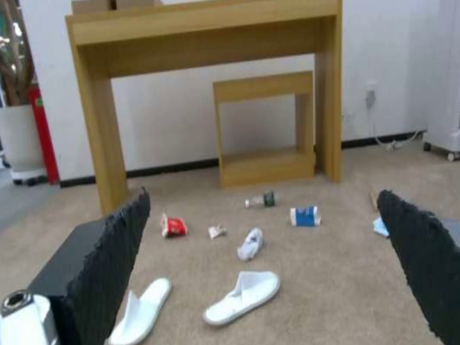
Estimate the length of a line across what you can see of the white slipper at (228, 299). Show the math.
Real size ≈ 24.4 cm
Edges: (203, 314), (275, 274)
Size in pixels = √((275 − 203)² + (314 − 274)²) = 82 px
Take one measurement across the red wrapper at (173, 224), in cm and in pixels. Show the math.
Real size ≈ 10.6 cm
Edges: (161, 226), (185, 224)
Size in pixels = √((185 − 161)² + (226 − 224)²) = 24 px
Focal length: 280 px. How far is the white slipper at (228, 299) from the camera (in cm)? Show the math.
Distance = focal length × real size ÷ size in pixels = 280 × 24.4 ÷ 82 = 83.3 cm
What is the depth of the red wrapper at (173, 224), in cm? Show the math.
Distance = focal length × real size ÷ size in pixels = 280 × 10.6 ÷ 24 = 123.7 cm
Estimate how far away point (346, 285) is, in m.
0.859
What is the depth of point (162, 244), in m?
1.204
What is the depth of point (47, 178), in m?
2.270
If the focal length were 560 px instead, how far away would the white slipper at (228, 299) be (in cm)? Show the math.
Distance = focal length × real size ÷ size in pixels = 560 × 24.4 ÷ 82 = 166.6 cm
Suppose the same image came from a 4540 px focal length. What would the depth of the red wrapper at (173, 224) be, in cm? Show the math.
Distance = focal length × real size ÷ size in pixels = 4540 × 10.6 ÷ 24 = 2005.2 cm
